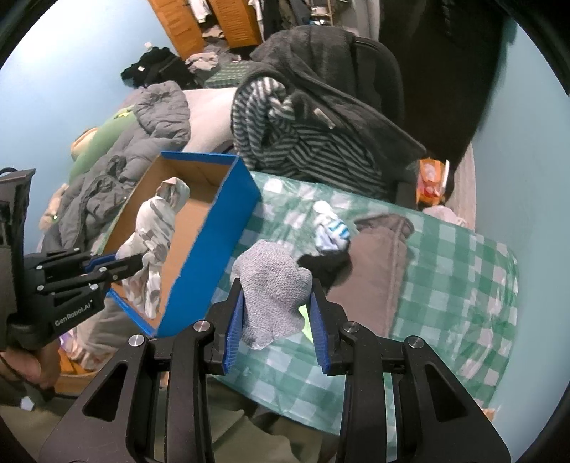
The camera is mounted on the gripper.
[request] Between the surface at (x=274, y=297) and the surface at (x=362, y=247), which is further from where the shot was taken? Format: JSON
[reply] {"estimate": "surface at (x=362, y=247)"}
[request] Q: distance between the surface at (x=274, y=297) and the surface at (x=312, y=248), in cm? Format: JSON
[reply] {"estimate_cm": 24.8}
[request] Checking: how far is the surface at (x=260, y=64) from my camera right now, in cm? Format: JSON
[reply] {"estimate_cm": 44.1}
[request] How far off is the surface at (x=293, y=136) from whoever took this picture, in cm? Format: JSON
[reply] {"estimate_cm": 57.6}
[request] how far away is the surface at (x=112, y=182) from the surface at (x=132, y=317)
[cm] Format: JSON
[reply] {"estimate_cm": 98.5}
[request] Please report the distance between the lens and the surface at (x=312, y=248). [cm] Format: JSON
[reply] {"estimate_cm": 35.6}
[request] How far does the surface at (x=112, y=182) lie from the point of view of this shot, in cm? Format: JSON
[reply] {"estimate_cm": 89.7}
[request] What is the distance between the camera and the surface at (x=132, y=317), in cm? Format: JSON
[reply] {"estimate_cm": 25.3}
